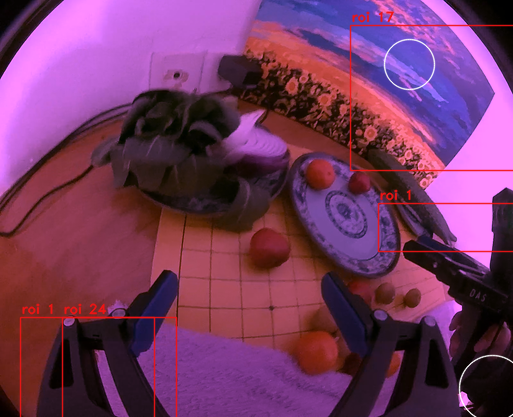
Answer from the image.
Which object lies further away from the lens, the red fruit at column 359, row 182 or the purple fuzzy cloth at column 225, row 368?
the red fruit
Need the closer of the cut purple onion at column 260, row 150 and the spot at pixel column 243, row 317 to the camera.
the spot at pixel column 243, row 317
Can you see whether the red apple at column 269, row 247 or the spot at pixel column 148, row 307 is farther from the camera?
the red apple at column 269, row 247
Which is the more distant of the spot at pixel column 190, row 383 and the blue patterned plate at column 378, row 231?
the blue patterned plate at column 378, row 231
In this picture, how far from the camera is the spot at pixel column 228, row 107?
12.7 cm
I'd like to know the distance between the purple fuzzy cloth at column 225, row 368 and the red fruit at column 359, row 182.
25.0 cm
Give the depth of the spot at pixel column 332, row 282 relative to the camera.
9.3 cm
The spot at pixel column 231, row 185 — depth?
15.7 cm
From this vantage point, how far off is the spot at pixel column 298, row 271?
16.5 cm
